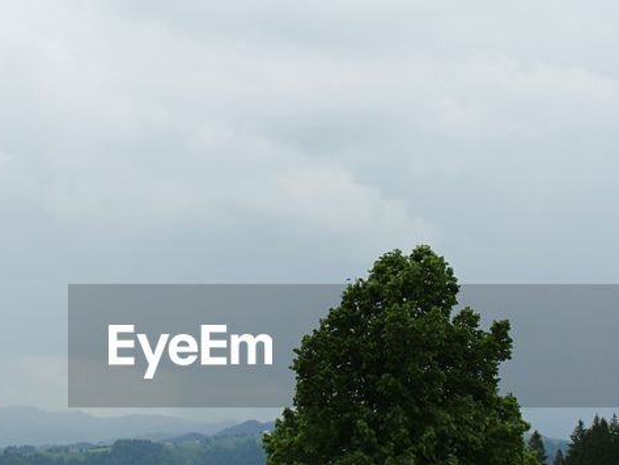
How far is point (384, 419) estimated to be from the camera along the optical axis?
23.9 metres

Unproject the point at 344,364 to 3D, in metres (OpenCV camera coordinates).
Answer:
(1.00, 3.75, 24.89)

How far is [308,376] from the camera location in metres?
24.7

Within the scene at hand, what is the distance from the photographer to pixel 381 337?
2466cm

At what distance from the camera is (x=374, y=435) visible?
23542 mm

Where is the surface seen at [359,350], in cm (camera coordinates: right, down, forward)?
(138, 330, 2458)

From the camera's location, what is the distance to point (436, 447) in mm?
24047

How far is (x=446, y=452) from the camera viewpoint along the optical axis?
24.4 metres

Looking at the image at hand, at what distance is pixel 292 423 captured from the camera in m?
26.2

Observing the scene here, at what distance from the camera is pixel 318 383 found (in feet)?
80.3

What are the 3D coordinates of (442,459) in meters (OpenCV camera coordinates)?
(3.66, 6.22, 24.02)

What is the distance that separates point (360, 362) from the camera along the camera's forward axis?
976 inches
